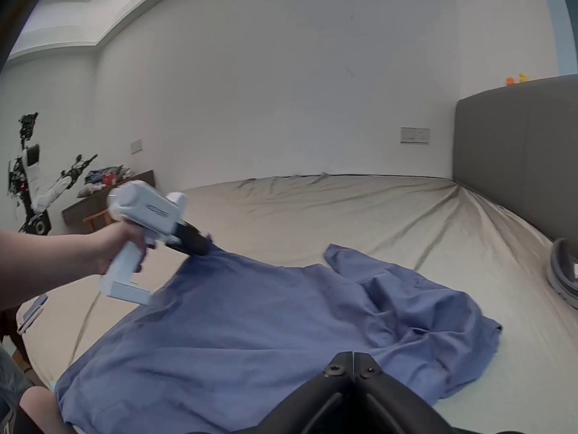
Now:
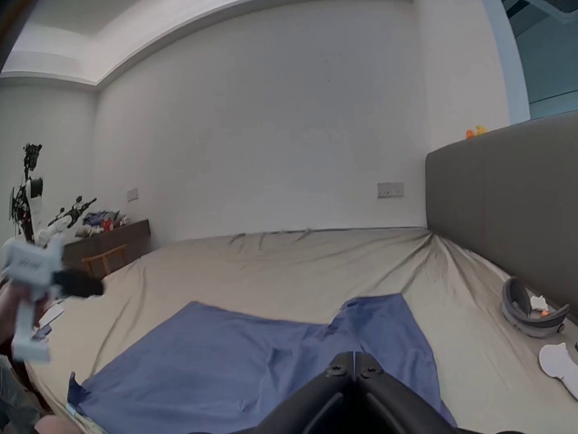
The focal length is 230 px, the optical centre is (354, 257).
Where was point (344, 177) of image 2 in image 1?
[365, 119]
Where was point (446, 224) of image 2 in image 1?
[475, 177]
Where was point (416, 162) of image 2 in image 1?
[444, 108]
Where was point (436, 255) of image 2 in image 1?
[467, 207]
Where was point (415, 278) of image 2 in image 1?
[446, 230]
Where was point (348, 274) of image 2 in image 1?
[370, 219]
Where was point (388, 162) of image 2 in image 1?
[414, 106]
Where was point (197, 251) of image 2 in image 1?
[203, 197]
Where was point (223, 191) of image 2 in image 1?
[232, 134]
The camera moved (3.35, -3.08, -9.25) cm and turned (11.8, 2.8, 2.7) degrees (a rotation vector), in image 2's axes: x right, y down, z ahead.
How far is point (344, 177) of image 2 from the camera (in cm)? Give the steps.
Same point in image 1: (365, 119)
Lens distortion: too large to triangulate
Estimated depth ≈ 143.7 cm
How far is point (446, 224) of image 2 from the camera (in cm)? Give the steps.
Same point in image 1: (475, 177)
Lens distortion: too large to triangulate
Estimated depth ≈ 116.5 cm
